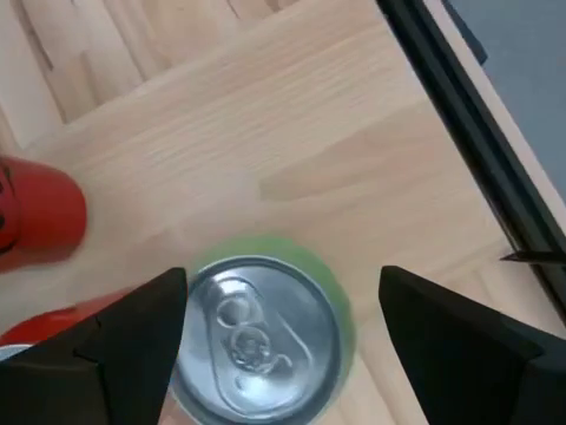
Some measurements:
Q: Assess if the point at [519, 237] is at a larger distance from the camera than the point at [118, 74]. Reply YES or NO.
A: NO
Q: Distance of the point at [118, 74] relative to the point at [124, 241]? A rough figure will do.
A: 14 centimeters
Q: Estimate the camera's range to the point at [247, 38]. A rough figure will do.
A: 25 centimeters
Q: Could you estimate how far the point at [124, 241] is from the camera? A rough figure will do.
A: 24 centimeters
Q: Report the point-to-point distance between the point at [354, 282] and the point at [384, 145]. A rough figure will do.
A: 9 centimeters
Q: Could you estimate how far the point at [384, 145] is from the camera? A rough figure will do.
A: 24 centimeters
